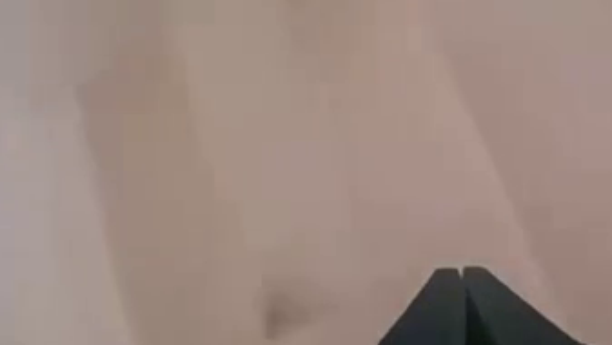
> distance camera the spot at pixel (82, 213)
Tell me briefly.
I'd estimate 9.4 inches.
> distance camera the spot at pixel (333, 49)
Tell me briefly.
I'd estimate 8.8 inches.
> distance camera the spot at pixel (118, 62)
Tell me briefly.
I'd estimate 10.1 inches.
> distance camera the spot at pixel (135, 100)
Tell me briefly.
I'd estimate 9.7 inches.
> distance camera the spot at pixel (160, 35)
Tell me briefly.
I'd estimate 9.9 inches.
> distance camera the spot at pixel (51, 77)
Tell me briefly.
I'd estimate 10.4 inches.
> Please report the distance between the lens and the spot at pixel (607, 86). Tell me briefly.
Roughly 7.3 inches.
